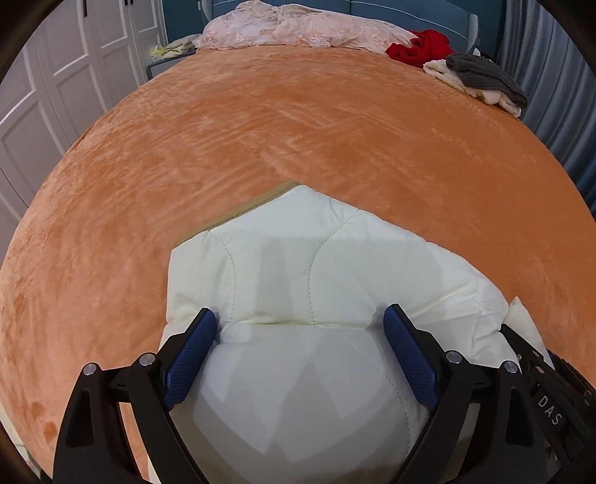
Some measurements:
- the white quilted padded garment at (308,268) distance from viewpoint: 13.7 centimeters
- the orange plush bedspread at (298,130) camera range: 26.9 centimeters
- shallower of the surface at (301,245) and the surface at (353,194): The surface at (301,245)
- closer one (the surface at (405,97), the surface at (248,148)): The surface at (248,148)
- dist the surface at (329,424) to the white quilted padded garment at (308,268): 8.8 centimeters
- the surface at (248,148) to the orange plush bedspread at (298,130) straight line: 7.2 centimeters
